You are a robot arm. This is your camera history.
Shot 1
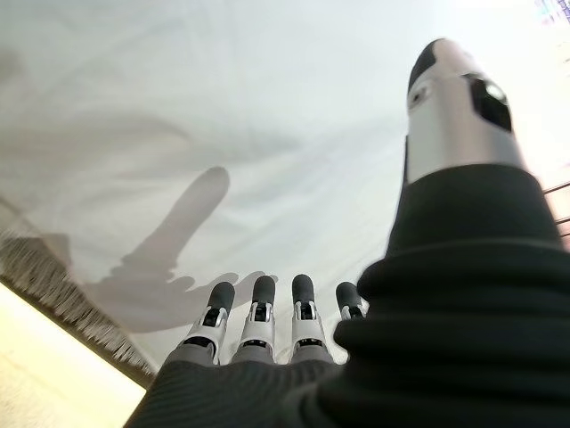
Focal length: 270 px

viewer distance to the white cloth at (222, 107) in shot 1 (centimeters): 16.7
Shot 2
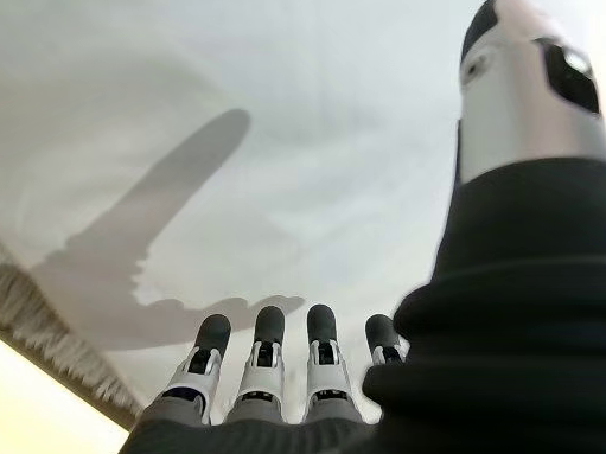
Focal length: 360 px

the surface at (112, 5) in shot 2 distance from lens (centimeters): 12.8
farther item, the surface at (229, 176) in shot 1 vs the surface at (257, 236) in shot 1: surface at (257, 236) in shot 1
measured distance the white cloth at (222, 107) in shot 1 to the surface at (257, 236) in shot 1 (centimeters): 9.4
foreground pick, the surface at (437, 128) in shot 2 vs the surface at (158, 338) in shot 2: surface at (437, 128) in shot 2
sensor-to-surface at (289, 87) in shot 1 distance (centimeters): 17.8
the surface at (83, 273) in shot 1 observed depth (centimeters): 21.2
